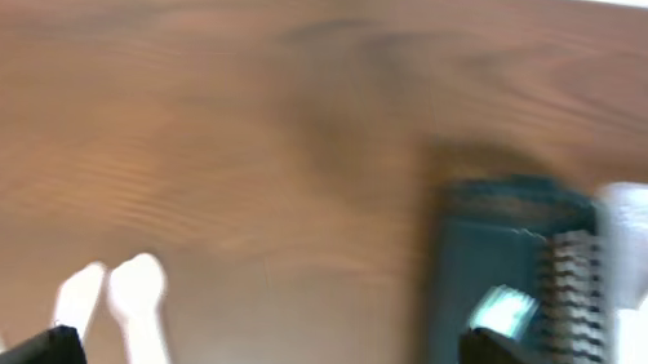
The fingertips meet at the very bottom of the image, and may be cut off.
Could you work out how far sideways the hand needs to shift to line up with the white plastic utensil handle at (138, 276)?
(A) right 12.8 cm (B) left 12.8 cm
B
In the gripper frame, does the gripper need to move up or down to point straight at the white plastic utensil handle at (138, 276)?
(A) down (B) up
A
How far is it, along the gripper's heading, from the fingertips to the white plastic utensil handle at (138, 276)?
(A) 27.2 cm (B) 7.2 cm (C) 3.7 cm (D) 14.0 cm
A
